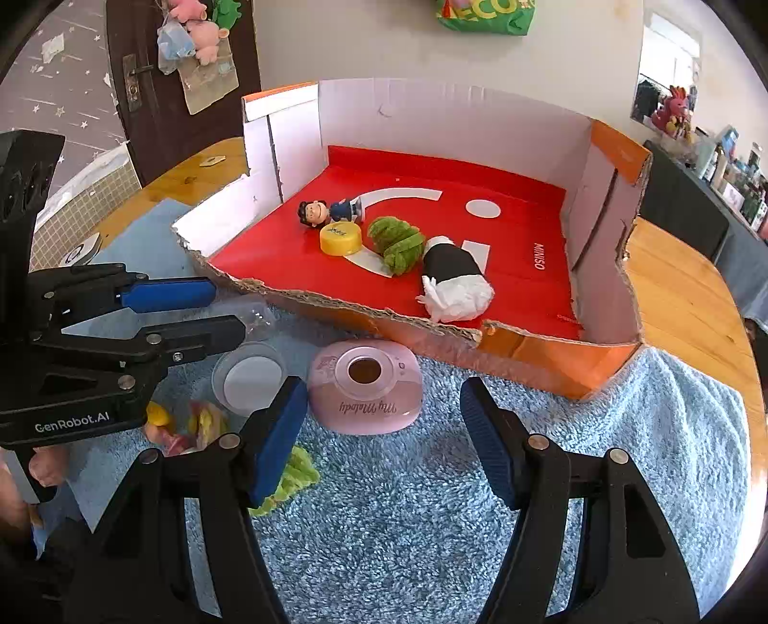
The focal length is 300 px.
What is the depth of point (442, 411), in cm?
12.8
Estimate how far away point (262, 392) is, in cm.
13.4
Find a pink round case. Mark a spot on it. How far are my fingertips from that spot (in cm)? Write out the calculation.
Where the fingertips would meet: at (384, 389), depth ≈ 12.9 cm
Pink round case: at (365, 390), depth ≈ 10.7 cm
Forward = object depth - fingertip depth = 10.7 - 12.9 = -2.2 cm
Right of the fingertips ≈ -0.7 cm
Down from the fingertips ≈ -0.6 cm
Total distance = √(forward² + right² + down²) = √((-2.2)² + (-0.7)² + (-0.6)²) = 2.4 cm
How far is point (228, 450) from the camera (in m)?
0.066
